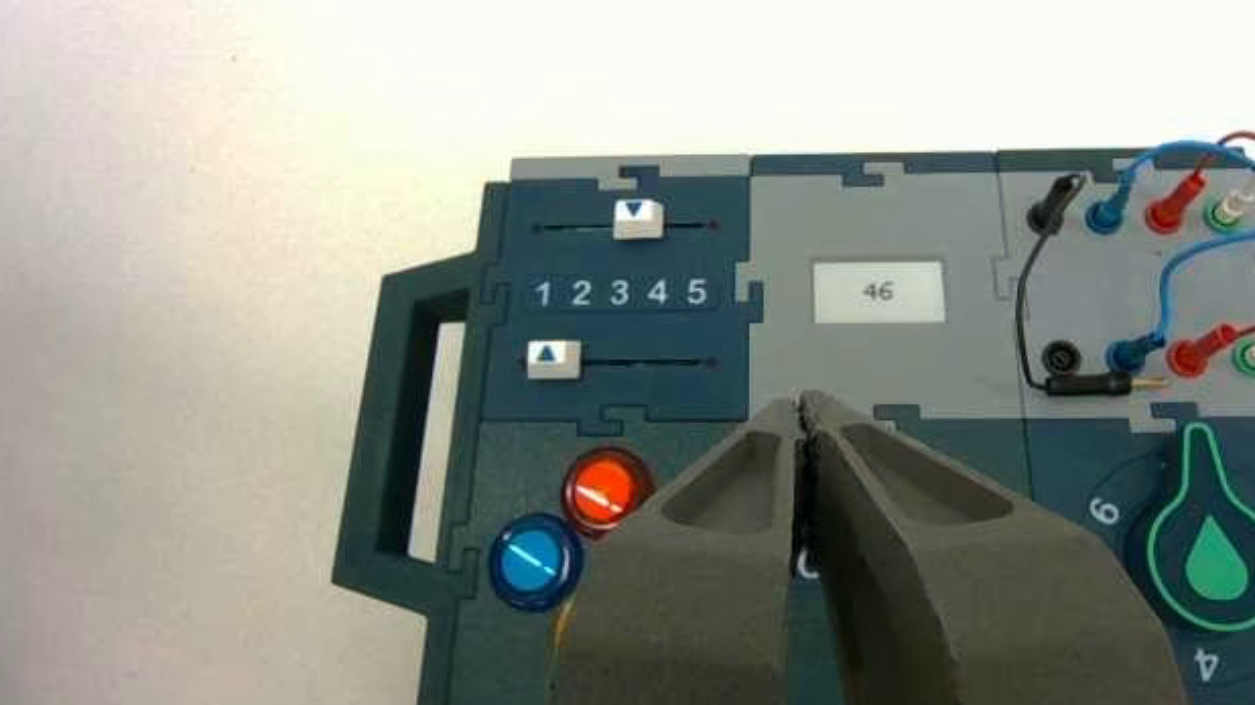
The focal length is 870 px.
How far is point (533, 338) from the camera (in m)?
0.329
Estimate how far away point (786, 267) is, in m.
0.335
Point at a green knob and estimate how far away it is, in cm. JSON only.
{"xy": [1217, 549], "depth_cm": 27.0}
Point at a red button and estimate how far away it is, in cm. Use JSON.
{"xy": [608, 488], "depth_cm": 29.9}
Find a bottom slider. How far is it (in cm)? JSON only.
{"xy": [551, 362], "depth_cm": 31.2}
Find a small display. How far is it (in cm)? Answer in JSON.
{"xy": [880, 293], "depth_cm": 33.0}
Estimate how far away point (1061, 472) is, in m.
0.302
